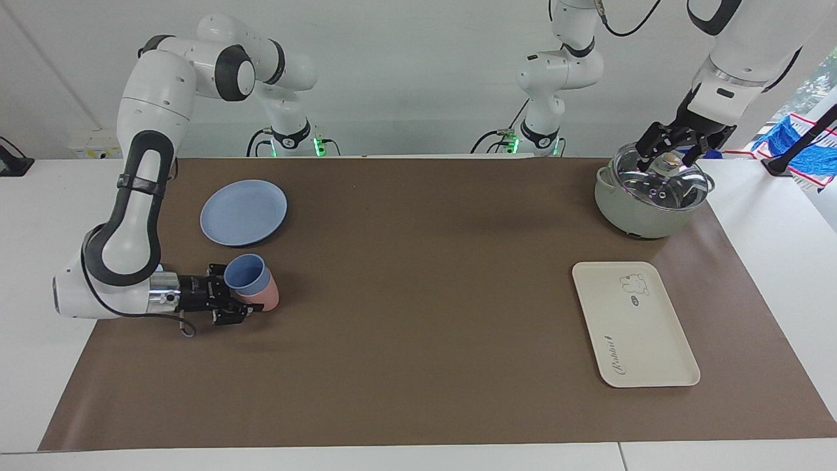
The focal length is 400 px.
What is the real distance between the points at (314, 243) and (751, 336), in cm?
107.6
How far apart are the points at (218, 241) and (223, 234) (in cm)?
2.4
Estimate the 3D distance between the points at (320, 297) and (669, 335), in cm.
81.8
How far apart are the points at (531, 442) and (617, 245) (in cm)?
56.5
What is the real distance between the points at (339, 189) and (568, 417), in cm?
81.7
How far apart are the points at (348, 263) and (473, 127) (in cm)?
118.4
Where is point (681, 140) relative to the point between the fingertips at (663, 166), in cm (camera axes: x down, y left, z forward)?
-2.8, 1.9, -8.1
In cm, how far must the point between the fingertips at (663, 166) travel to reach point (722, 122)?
19.8
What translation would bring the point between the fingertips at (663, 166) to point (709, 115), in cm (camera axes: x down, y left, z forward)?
-3.8, 5.1, -18.8
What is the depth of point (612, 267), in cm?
102.3
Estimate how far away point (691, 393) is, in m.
0.851
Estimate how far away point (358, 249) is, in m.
1.050
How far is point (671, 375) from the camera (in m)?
0.868
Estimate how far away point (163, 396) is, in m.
0.828
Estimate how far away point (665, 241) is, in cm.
107.2
